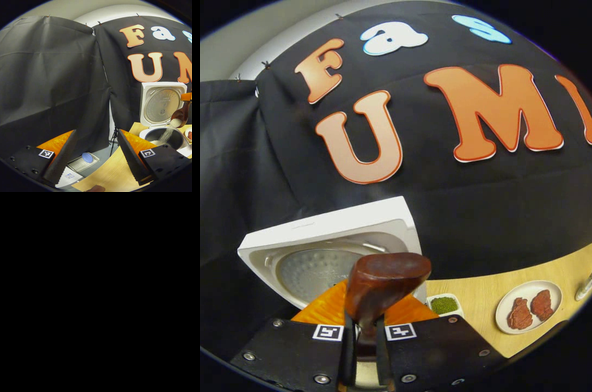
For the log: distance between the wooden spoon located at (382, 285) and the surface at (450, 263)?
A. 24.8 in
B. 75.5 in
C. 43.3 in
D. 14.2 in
A. 24.8 in
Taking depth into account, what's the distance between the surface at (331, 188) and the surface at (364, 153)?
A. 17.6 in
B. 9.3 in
B. 9.3 in
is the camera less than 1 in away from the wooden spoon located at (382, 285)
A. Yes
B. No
B. No
